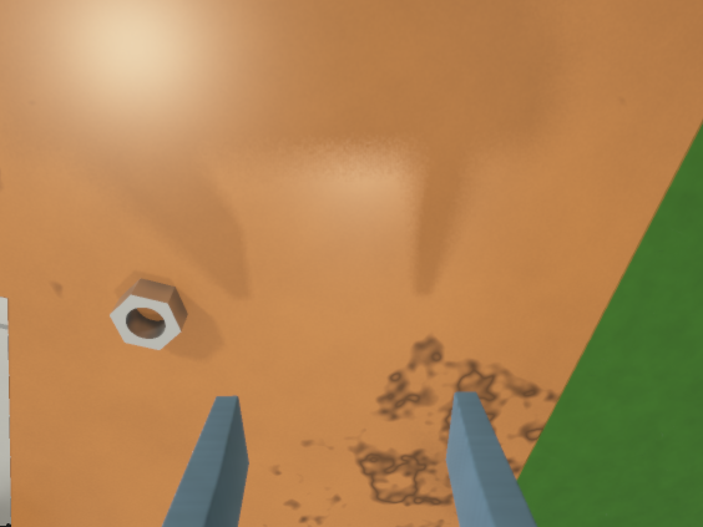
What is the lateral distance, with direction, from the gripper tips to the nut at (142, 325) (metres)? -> 0.056 metres to the left
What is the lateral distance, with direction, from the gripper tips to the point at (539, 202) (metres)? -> 0.049 metres to the right
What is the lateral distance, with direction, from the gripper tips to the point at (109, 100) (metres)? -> 0.052 metres to the left
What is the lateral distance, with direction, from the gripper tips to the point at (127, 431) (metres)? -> 0.071 metres to the left
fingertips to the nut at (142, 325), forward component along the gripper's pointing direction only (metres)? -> around 0.043 metres
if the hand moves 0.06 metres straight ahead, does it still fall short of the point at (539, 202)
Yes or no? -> no
